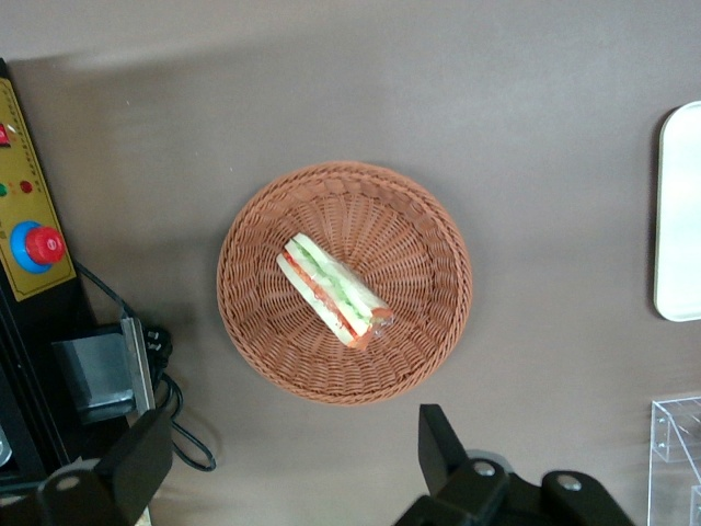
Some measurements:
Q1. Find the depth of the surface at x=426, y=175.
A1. 51 cm

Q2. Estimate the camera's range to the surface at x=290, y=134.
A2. 50 cm

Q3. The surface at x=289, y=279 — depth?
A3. 49 cm

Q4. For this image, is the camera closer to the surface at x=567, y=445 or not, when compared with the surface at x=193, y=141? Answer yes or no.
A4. No

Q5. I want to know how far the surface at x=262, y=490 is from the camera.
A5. 63 cm

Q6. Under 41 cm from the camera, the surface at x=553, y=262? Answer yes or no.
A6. No

